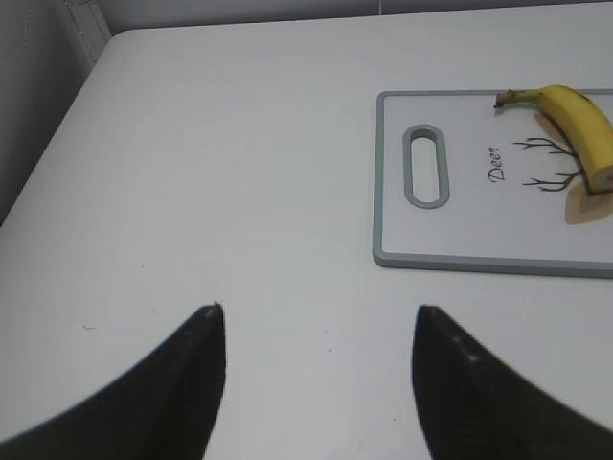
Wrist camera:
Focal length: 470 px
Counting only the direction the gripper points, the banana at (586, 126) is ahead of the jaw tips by 32.8 centimeters.
